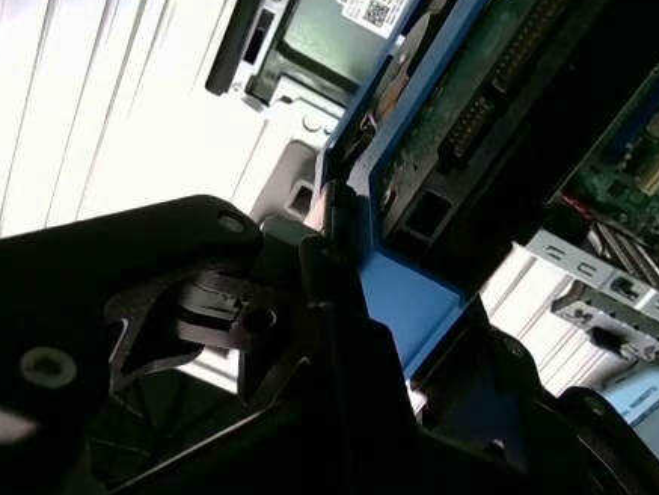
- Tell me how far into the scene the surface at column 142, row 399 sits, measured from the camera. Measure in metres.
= 1.632
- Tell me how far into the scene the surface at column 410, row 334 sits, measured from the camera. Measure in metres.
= 0.135
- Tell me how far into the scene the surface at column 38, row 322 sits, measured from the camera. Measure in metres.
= 0.074
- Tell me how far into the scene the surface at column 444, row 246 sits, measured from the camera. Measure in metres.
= 0.133
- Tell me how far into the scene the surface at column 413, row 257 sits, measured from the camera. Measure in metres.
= 0.135
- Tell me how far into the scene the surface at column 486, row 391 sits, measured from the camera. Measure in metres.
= 0.113
